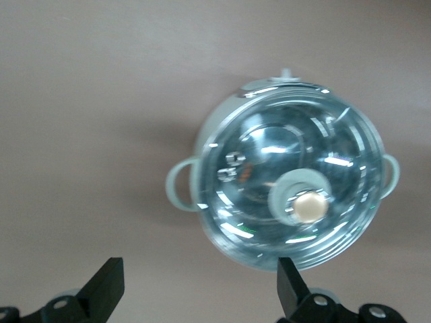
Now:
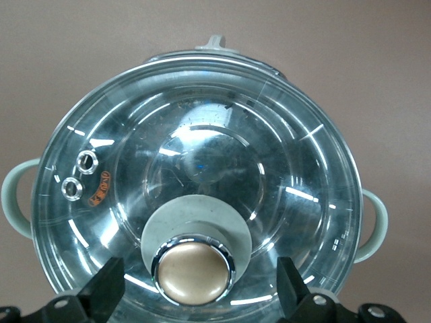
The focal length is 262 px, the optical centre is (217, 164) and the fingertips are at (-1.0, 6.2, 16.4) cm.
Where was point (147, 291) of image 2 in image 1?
[270, 235]
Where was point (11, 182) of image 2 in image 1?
[175, 177]
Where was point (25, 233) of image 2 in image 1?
[190, 209]
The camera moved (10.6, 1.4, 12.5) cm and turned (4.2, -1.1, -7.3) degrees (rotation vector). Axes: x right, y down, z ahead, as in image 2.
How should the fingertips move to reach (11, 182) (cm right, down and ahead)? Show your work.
In image 1: (175, 177)
Lens distortion: small
With the camera's turn undone = (175, 177) rotated by (-4.2, 1.1, 7.3) degrees = (177, 191)
Shift in x = 177 - 11 = 166 px
Pixels from centre = 177 - 217 = -40 px
Depth = (focal length * move right - pixels from centre * move ahead) / shift = (262 * 10.6 - (-40) * 12.5) / 166 = (2777.2 - (-500)) / 166 = 3277.2 / 166 = 19.7 cm
Right of the camera: about -15.7 cm
Down from the camera: about 1.4 cm
Offset = (right, down, depth) - fingertips = (-15.7, 1.4, 19.7) - (-1.0, 6.2, 16.4) = (-14.7, -4.8, 3.3) cm
Is that point where the fingertips would close? no
